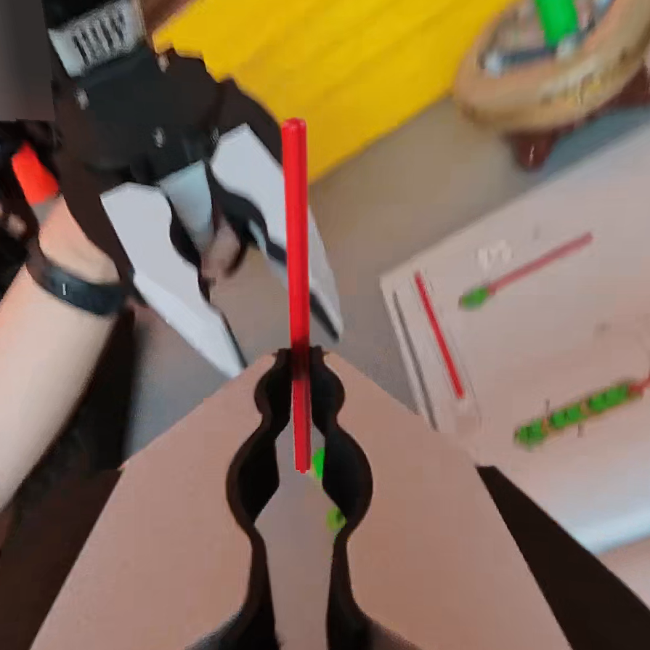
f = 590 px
deeper of pixel (x=460, y=401) and pixel (x=160, y=16) ... pixel (x=160, y=16)
real distance pixel (x=380, y=306) to pixel (x=160, y=16) ... 504.8 cm
depth difference (pixel (x=128, y=179) farther than pixel (x=348, y=632)) ... 20.4 cm
